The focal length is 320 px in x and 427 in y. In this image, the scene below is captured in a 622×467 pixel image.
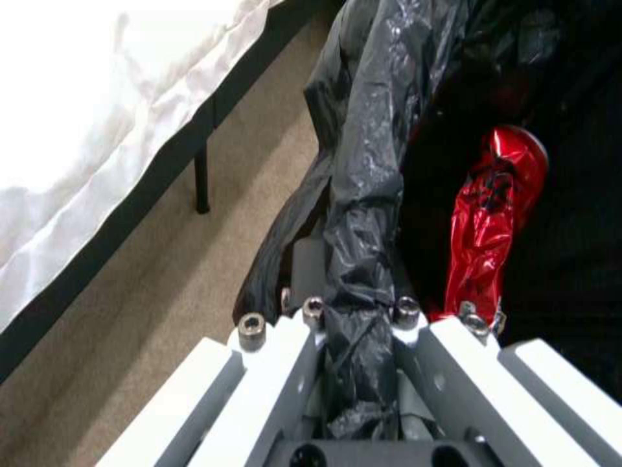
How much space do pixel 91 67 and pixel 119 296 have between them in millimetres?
437

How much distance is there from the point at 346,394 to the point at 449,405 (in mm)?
25

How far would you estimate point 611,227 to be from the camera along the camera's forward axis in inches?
7.21

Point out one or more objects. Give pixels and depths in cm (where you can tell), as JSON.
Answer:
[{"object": "black bag", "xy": [363, 194]}, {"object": "red wrapper", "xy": [493, 207], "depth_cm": 21.2}]

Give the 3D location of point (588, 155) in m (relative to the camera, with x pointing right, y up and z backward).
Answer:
(0.167, 0.034, -0.187)

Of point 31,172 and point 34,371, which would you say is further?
point 34,371

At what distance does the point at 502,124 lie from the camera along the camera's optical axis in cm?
21.0

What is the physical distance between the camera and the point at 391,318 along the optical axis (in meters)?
0.09

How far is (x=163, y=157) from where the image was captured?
1.405 feet

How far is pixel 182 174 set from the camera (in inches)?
28.14

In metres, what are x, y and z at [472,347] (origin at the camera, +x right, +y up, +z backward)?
(0.038, -0.020, -0.074)

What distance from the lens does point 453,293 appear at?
218 mm

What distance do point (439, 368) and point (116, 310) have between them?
620 millimetres

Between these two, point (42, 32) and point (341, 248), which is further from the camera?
point (42, 32)

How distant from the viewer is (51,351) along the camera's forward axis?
0.51 m

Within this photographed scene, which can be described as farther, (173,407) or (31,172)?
(31,172)

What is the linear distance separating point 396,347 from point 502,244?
0.16 metres

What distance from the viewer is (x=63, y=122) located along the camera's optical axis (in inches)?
8.38
